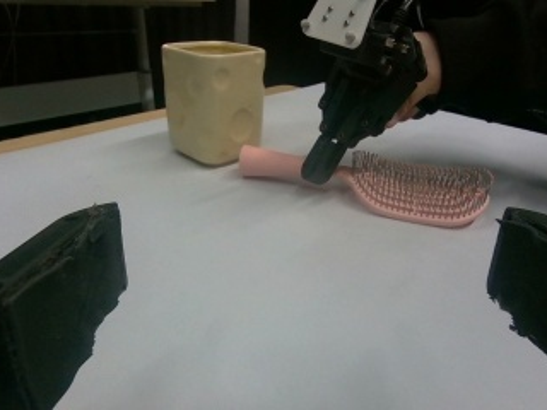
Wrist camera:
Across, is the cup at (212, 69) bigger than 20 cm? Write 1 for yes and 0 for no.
0

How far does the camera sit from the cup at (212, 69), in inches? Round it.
Depth: 13 in.

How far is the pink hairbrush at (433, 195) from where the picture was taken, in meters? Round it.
Its depth is about 0.33 m.

